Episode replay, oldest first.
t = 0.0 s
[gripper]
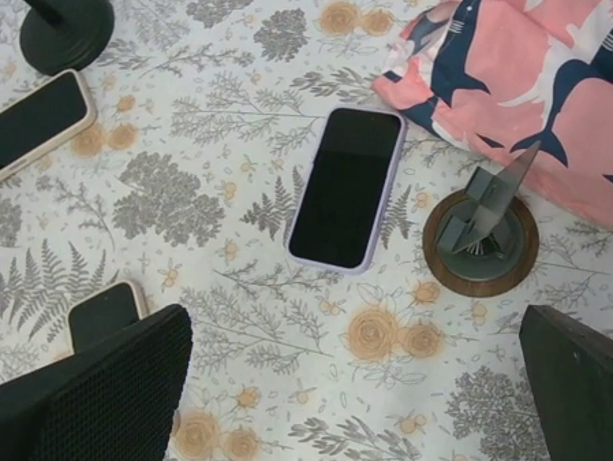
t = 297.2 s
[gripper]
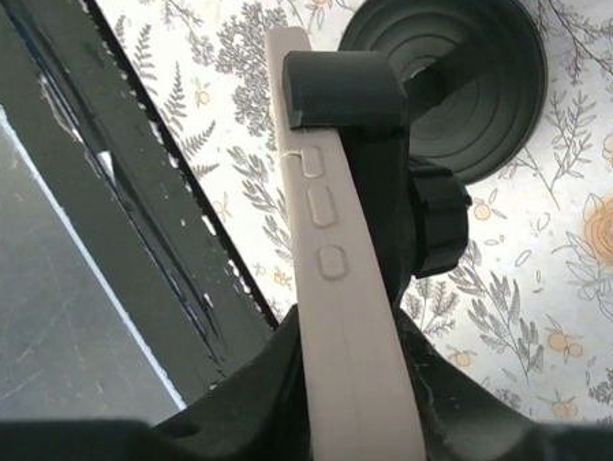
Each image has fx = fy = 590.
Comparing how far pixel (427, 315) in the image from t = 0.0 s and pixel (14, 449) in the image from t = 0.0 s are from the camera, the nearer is pixel (14, 449) in the image from t = 0.0 s.
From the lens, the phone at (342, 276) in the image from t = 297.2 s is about 3.3 in away.
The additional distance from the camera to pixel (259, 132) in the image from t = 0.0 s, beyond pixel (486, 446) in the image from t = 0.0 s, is 5.8 in.
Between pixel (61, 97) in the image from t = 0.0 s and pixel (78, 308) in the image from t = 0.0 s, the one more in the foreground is pixel (78, 308) in the image from t = 0.0 s.
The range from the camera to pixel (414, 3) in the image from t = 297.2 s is 11.5 in.
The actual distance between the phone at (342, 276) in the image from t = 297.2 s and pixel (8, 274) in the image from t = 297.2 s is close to 20.4 in.
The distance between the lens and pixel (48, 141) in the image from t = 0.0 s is 25.3 in.
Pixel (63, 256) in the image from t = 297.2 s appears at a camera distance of 19.3 in.
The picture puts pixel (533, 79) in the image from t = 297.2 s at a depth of 11.0 in.
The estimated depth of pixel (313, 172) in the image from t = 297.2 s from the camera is 4.1 in.
